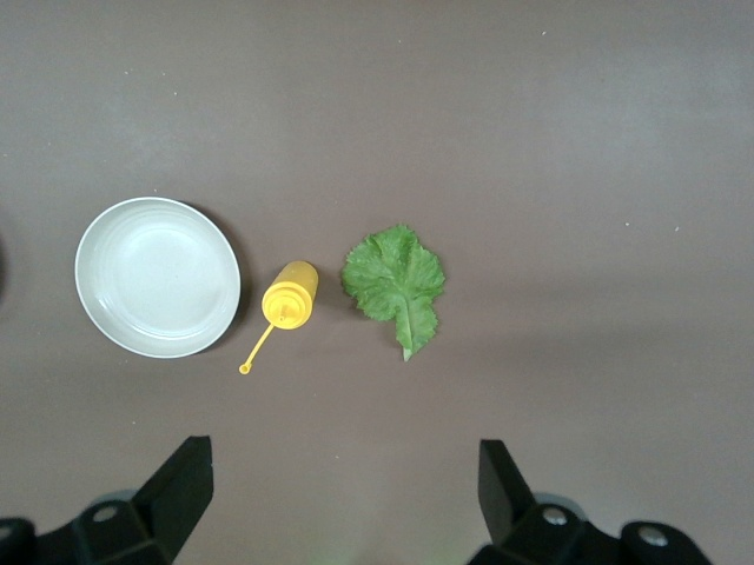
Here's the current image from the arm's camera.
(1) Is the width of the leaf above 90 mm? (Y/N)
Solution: Y
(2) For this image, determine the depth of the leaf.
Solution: The depth of the leaf is 547 mm.
